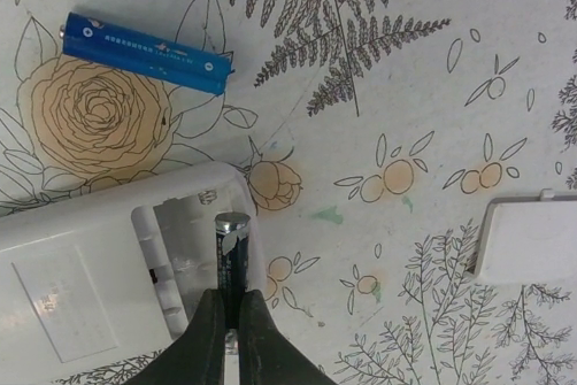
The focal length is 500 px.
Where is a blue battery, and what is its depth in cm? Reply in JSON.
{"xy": [104, 43], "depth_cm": 12.1}
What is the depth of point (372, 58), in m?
0.147
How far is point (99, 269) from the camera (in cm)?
14.1
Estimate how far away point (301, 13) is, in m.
0.137
